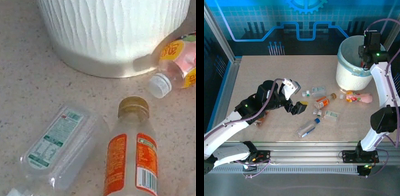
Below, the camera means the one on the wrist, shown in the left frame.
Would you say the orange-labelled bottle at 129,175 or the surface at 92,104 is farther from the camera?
the surface at 92,104

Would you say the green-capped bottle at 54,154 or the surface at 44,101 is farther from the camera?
the surface at 44,101

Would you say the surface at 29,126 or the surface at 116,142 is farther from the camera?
the surface at 29,126

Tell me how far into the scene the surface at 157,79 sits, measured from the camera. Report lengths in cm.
approx. 47.5 cm

